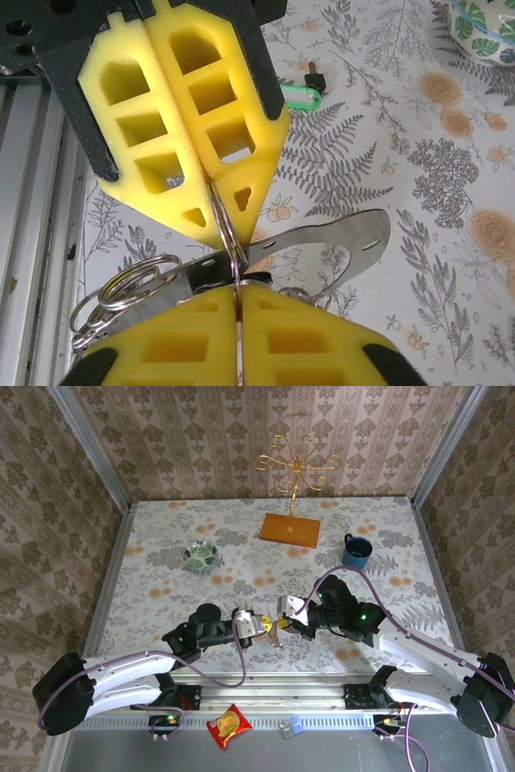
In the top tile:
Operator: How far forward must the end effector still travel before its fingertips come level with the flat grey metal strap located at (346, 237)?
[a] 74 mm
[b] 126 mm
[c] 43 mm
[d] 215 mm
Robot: c
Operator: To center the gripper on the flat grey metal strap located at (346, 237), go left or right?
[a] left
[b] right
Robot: b
